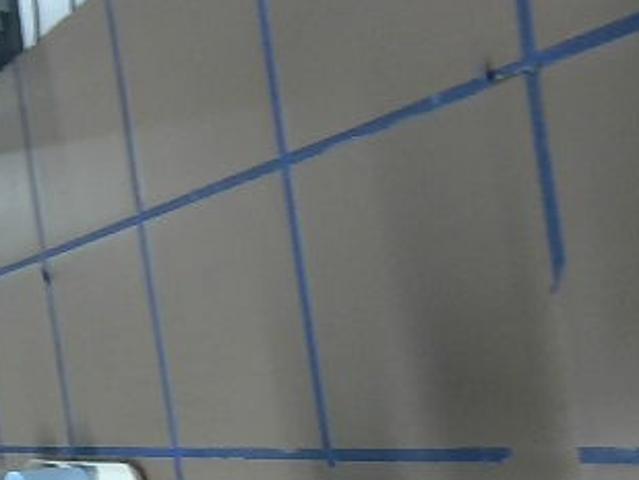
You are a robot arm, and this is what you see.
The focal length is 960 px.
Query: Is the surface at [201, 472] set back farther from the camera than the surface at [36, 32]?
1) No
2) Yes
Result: 1
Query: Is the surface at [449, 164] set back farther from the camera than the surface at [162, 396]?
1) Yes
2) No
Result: 2
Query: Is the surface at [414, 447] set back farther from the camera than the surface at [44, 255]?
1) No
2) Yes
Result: 1
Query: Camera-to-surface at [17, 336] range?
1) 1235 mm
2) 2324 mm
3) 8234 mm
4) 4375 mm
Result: 1
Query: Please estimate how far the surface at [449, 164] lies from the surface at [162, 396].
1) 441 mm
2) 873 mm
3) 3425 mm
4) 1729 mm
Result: 1
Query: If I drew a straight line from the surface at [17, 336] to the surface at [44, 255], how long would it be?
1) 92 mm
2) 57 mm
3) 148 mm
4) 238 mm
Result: 3
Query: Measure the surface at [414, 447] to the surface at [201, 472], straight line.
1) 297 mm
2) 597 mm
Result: 1
